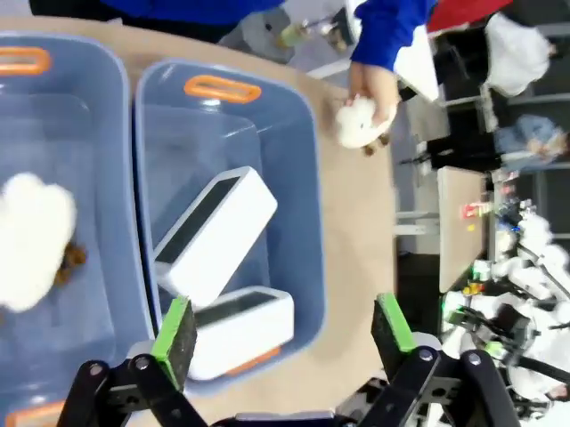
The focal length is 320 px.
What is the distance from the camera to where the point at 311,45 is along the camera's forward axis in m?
1.803

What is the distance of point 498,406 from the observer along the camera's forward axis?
66mm

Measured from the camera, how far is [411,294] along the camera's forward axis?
1538 mm

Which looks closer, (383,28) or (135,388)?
(135,388)

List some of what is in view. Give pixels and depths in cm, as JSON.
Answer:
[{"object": "tilted clock", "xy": [214, 236], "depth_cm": 26.5}, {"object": "basket", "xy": [299, 222], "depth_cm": 36.9}, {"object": "flat clock", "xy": [238, 331], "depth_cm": 28.0}]

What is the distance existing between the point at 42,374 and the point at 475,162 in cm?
343.6

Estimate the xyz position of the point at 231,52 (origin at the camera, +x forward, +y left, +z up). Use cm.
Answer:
(37.8, 6.8, 21.5)

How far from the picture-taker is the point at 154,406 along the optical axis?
0.077 meters

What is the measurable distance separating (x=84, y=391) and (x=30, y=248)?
0.161m

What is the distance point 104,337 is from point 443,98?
179.08 inches

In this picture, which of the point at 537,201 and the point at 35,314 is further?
the point at 537,201

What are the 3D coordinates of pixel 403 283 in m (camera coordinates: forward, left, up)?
(1.638, -0.640, -0.348)

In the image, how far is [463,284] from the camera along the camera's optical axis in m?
1.656

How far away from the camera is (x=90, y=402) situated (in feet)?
0.237

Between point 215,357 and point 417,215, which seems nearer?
point 215,357

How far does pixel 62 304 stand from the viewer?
23.3cm

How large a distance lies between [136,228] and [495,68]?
281.2 cm

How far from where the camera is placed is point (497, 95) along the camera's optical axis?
3.221 m
